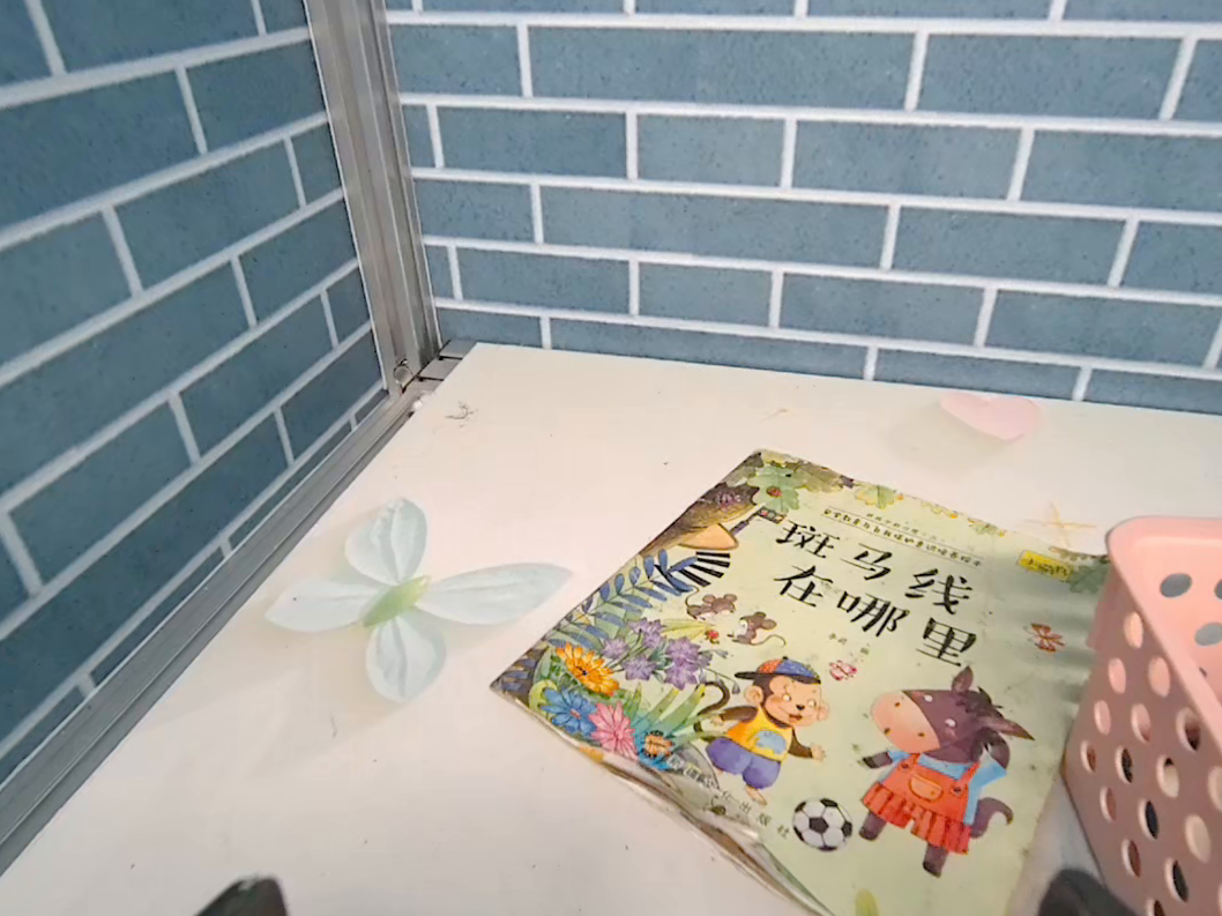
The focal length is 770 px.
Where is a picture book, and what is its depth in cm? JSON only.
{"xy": [824, 665], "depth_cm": 28.0}
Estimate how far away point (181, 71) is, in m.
0.36
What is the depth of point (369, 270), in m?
0.50
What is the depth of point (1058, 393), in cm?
46.6
